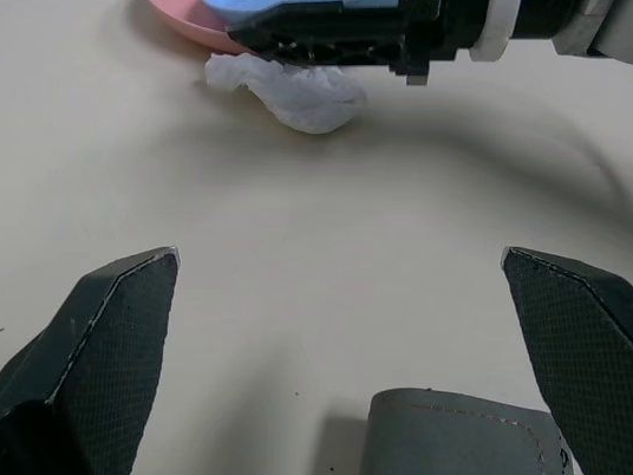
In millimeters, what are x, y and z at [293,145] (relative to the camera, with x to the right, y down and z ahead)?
(-13, -53, 267)

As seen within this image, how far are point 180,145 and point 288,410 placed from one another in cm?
16.1

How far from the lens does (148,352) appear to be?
82 mm

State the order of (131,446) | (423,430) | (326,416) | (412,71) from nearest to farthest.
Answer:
(131,446) → (423,430) → (326,416) → (412,71)

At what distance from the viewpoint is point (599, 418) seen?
2.86 inches

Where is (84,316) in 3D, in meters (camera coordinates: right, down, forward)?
(-0.033, 0.011, 0.066)

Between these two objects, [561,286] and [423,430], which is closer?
[561,286]

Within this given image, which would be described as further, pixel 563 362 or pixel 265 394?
pixel 265 394

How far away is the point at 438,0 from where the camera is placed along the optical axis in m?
0.183

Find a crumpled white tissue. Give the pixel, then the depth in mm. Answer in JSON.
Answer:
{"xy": [292, 88], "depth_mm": 275}

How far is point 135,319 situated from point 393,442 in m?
0.090

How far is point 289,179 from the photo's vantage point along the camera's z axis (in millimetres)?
249

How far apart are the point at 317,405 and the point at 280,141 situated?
0.502ft

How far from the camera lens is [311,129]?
0.881 ft

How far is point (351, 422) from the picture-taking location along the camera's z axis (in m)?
0.169

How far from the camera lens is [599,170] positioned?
26.7 centimetres

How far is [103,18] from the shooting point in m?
0.363

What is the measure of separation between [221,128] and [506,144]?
168 mm
